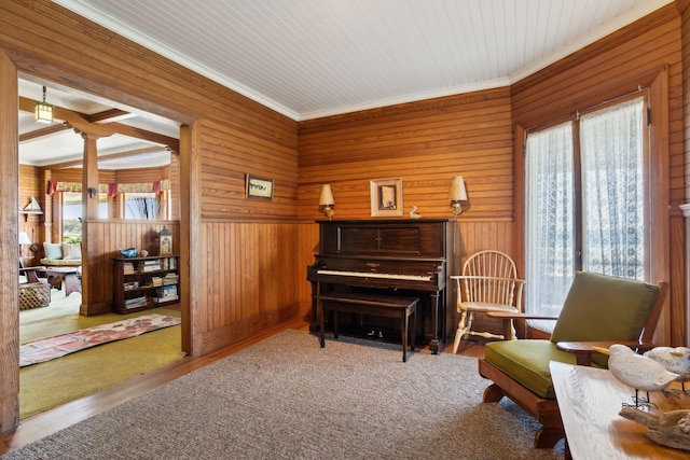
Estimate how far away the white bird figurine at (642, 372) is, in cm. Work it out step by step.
Endpoints: (593, 347), (666, 387)
Actual size ≈ 31.2 cm
Size in the image = √((666 - 593)² + (387 - 347)²) = 83 px
Focal length ≈ 340 px
Depth = focal length × actual size / size in the image = 340 × 31.2 / 83 = 127.8 cm
